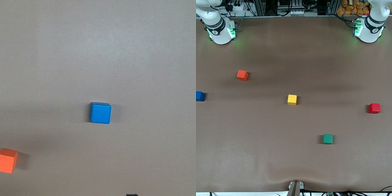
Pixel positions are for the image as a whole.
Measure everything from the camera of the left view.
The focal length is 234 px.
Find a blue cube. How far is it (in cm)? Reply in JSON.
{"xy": [100, 113], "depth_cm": 61.4}
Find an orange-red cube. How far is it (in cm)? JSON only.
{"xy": [6, 160], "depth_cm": 64.2}
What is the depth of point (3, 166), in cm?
64.4
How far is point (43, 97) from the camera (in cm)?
65.6
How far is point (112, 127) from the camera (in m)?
0.67
